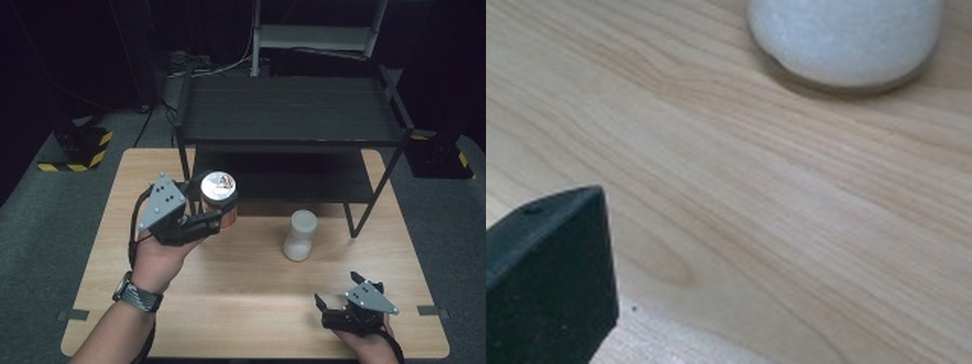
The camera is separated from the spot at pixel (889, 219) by 5.3 inches.
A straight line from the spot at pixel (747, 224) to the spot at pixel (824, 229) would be 0.7 inches long.
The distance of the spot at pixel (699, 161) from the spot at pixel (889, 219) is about 1.9 inches.
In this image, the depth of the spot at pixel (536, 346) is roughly 2.6 inches.
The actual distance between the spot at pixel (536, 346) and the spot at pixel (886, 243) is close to 3.3 inches.
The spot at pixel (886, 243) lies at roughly 5.1 inches from the camera.
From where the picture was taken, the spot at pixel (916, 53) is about 6.0 inches away.
